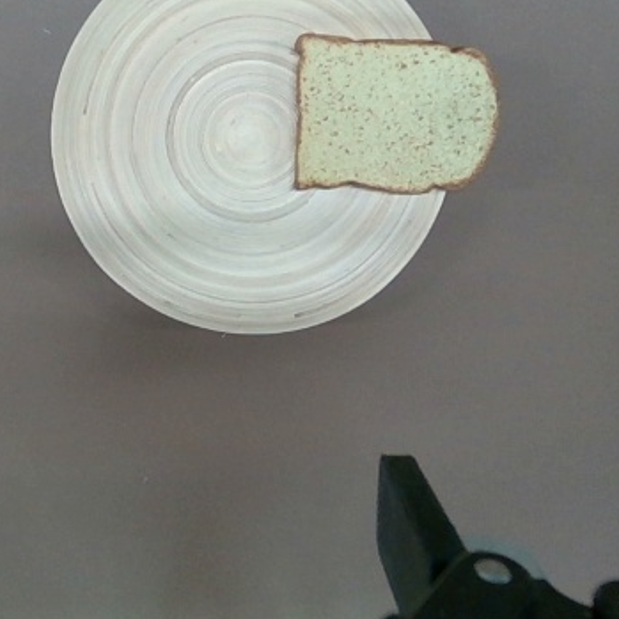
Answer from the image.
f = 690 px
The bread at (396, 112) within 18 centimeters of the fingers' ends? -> No.
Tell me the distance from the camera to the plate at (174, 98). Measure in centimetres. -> Around 52.8 centimeters.
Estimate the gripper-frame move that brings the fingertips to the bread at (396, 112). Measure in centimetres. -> 13.4 centimeters to the right, 10.1 centimeters up and 33.6 centimeters forward.
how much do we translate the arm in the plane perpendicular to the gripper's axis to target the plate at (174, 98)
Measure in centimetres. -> 2.6 centimeters to the left and 11.4 centimeters up.
